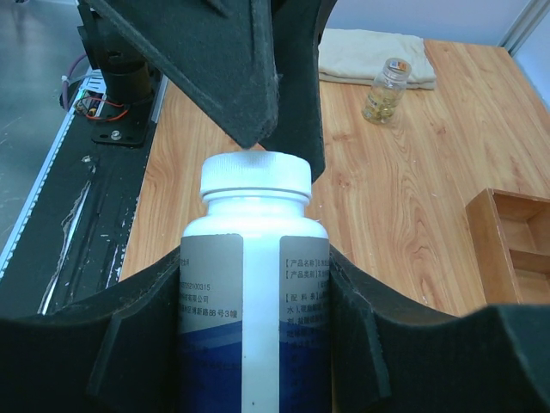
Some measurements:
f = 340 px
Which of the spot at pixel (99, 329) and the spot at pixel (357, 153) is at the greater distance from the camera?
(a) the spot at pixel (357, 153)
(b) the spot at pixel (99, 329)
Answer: (a) the spot at pixel (357, 153)
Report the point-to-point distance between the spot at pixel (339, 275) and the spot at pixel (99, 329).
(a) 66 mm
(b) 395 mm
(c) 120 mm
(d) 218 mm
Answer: (a) 66 mm
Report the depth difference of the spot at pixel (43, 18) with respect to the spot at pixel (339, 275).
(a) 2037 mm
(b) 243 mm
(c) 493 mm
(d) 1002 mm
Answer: (c) 493 mm
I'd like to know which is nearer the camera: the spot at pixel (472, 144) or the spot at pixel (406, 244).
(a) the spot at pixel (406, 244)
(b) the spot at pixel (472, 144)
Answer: (a) the spot at pixel (406, 244)
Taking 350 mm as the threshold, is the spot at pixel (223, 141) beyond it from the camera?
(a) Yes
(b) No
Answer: (a) Yes
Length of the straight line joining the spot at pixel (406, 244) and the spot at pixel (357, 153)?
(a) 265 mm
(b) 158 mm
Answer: (b) 158 mm
